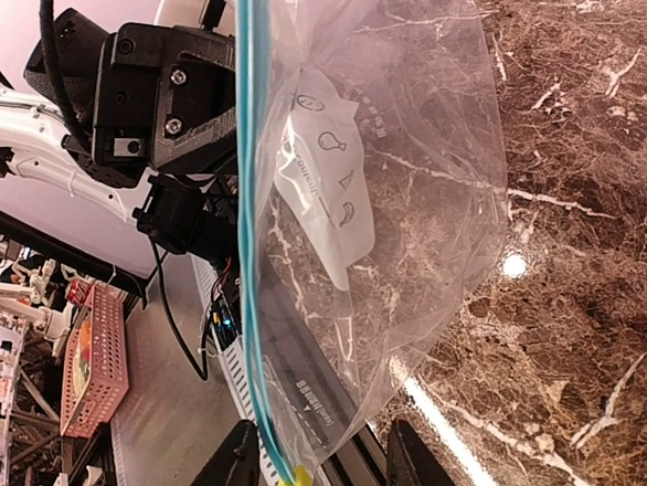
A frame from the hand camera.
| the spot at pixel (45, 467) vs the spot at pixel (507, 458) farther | spot at pixel (45, 467) |
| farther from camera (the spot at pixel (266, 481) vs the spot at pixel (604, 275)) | spot at pixel (266, 481) |
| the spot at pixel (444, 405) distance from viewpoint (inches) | 9.6 |
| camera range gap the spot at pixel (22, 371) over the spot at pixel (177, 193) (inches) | 86.0 |
